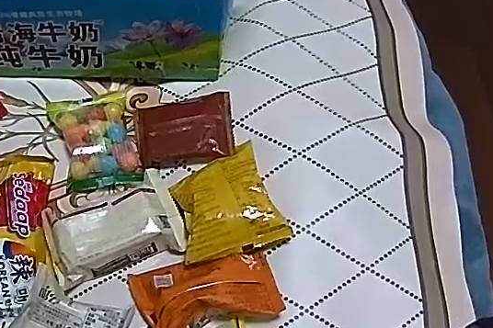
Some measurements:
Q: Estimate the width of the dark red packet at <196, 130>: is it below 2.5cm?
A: no
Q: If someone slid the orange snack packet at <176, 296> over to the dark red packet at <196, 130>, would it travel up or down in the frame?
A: up
